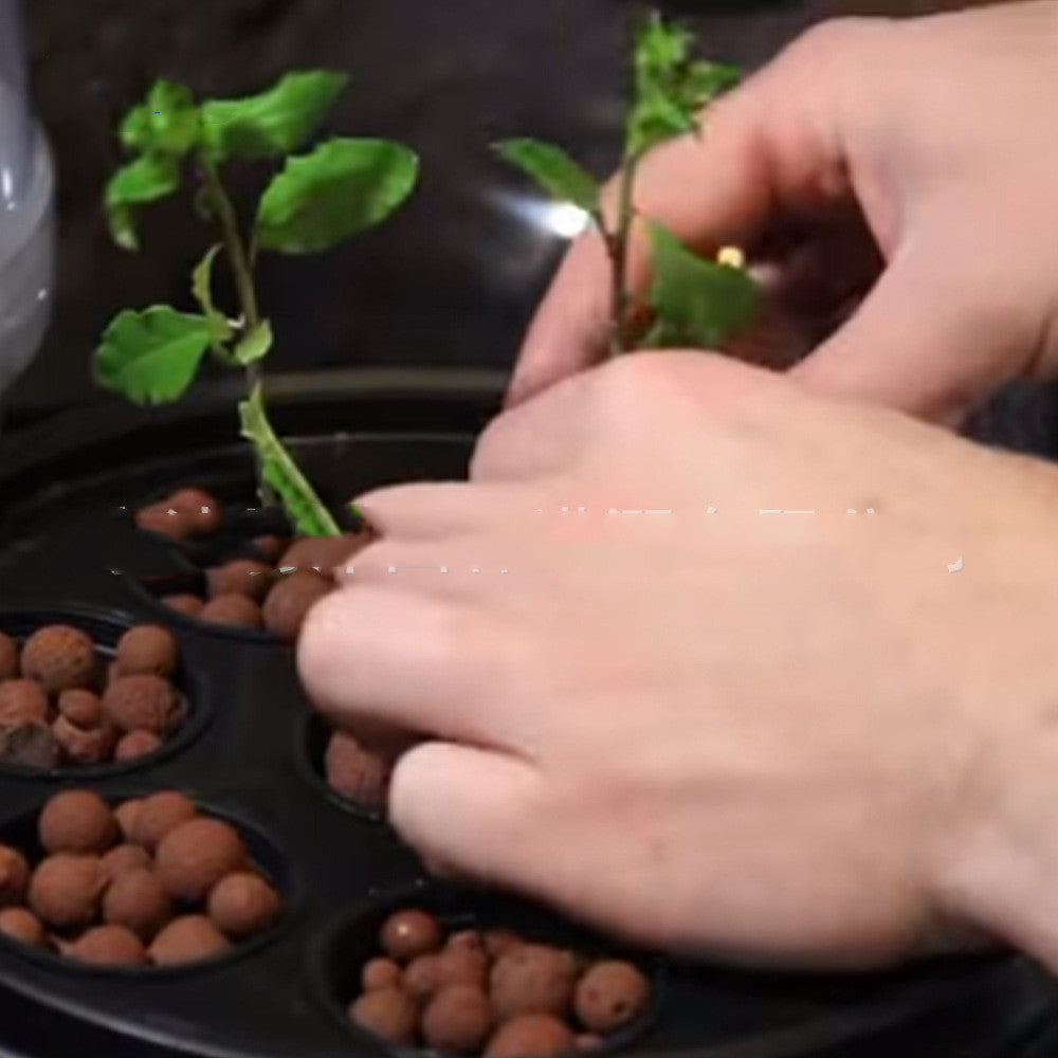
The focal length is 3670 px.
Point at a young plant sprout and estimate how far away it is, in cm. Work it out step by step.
Location: (278, 225)
Endpoints: (262, 498), (285, 76)
Size in the image = √((285 − 262)² + (498 − 76)²) = 423 px
Physical size ≈ 9.1 cm
Distance = focal length × physical size ÷ size in the image = 3670 × 9.1 ÷ 423 = 79.0 cm
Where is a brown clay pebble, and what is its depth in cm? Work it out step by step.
Location: (199, 857)
Endpoints: (162, 880), (237, 833)
Size in the image = √((237 − 162)² + (880 − 833)²) = 89 px
Physical size ≈ 1.8 cm
Distance = focal length × physical size ÷ size in the image = 3670 × 1.8 ÷ 89 = 74.2 cm
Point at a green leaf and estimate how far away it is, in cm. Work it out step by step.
Location: (333, 194)
Endpoints: (257, 232), (414, 156)
Size in the image = √((414 − 257)² + (232 − 156)²) = 174 px
Physical size ≈ 3.8 cm
Distance = focal length × physical size ÷ size in the image = 3670 × 3.8 ÷ 174 = 80.1 cm
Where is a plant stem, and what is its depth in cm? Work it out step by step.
Location: (240, 287)
Endpoints: (202, 153), (272, 503)
Size in the image = √((272 − 202)² + (503 − 153)²) = 357 px
Physical size ≈ 7.8 cm
Distance = focal length × physical size ÷ size in the image = 3670 × 7.8 ÷ 357 = 80.2 cm
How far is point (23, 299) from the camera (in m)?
1.022
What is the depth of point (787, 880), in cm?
69.0
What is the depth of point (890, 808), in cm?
68.8
